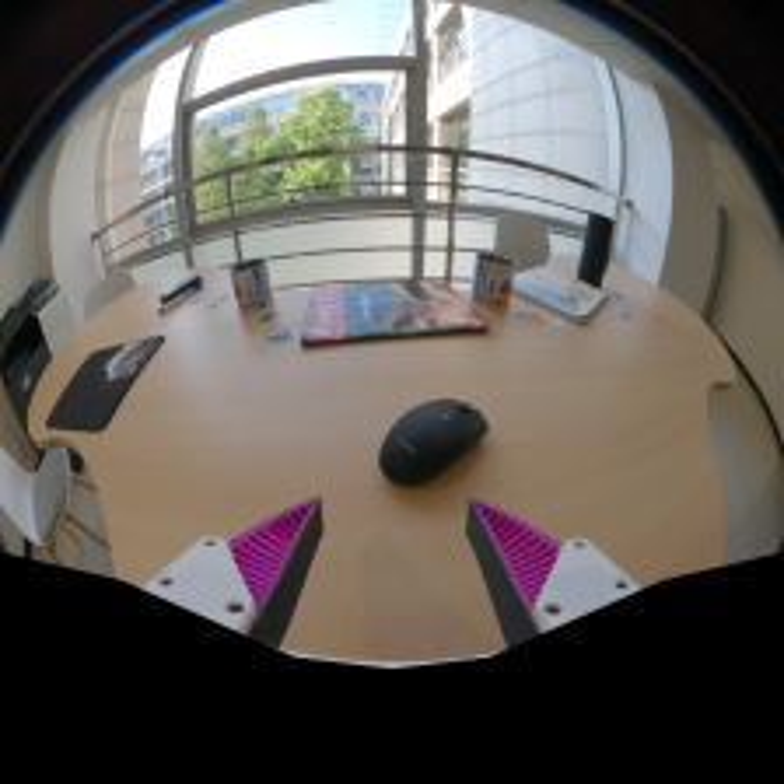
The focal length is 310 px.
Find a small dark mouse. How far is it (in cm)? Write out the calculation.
Pixel: (432, 435)
Edges: (406, 413), (450, 463)
Size in pixels = √((450 − 406)² + (463 − 413)²) = 67 px
Real size ≈ 5.7 cm
Depth = focal length × real size ÷ size in pixels = 310 × 5.7 ÷ 67 = 26.4 cm
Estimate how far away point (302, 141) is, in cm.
125.1
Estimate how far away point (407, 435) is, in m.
0.247
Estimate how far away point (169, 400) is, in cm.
32.8
